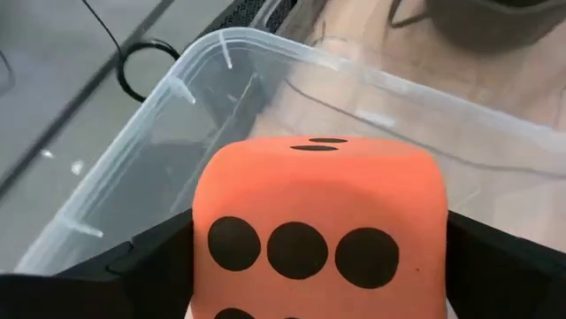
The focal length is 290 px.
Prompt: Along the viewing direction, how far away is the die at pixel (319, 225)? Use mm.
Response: 79

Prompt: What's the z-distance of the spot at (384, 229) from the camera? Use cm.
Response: 7.7

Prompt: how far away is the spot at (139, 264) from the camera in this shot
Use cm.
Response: 6.4

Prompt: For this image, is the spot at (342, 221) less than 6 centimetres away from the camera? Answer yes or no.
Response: no

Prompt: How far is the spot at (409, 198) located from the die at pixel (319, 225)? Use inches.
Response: 1.0

